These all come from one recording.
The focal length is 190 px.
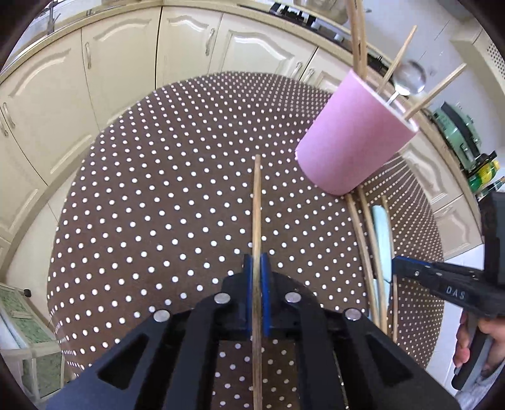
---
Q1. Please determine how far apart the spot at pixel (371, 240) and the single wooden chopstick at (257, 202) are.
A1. 13 centimetres

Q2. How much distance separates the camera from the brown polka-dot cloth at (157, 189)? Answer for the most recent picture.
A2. 14 centimetres

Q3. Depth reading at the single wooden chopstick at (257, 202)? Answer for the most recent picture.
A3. 15 centimetres

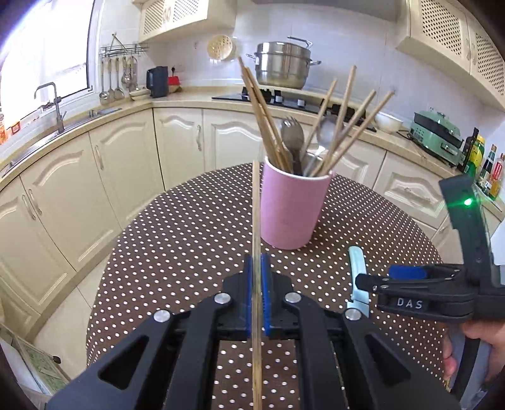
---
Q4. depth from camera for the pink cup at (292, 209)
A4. 21 centimetres

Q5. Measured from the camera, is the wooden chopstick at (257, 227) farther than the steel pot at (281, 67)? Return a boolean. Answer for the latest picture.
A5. False

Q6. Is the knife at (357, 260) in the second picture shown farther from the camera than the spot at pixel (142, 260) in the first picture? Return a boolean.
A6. True

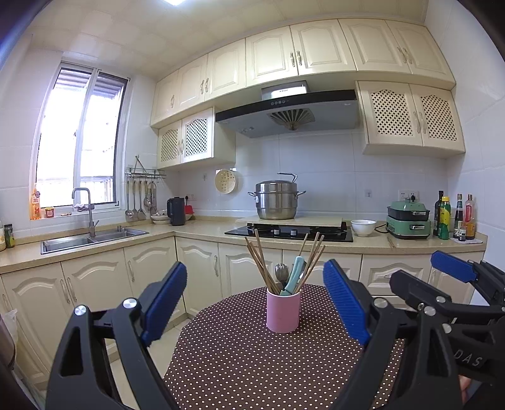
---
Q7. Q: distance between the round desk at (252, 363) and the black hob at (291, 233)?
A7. 80 centimetres

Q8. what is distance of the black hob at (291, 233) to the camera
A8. 106 centimetres

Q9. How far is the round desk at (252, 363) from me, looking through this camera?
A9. 30 centimetres

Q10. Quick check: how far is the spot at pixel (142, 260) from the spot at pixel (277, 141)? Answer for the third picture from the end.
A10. 17 centimetres

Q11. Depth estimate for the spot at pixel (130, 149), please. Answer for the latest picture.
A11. 149 centimetres

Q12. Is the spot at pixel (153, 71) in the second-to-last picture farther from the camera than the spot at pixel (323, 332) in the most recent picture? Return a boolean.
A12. True

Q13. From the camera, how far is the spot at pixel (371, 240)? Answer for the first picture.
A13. 18 centimetres

